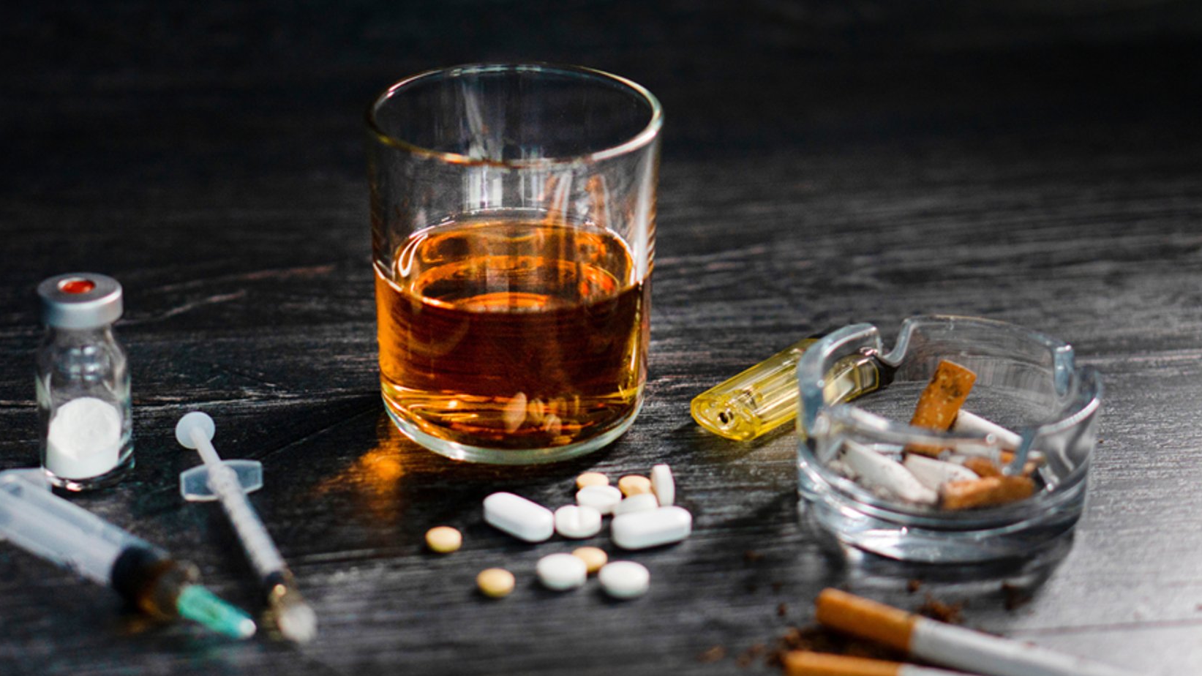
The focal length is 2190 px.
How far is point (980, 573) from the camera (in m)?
0.542
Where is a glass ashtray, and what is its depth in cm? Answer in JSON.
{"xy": [881, 425], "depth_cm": 53.4}
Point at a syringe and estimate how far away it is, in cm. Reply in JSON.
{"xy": [76, 540], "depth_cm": 53.8}
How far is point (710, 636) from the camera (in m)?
0.522
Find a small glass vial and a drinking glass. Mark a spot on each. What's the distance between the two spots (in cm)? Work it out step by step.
Small glass vial: pixel (84, 382), depth ≈ 56.7 cm
Drinking glass: pixel (513, 256), depth ≈ 57.7 cm
Offset in the image plane ≈ 11.6 cm
Depth offset = 57.7 - 56.7 = 1.0 cm
Straight-line distance = √(offset in the image plane² + depth offset²) = √(11.6² + 1.0²) = 11.6 cm
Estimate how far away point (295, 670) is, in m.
0.509
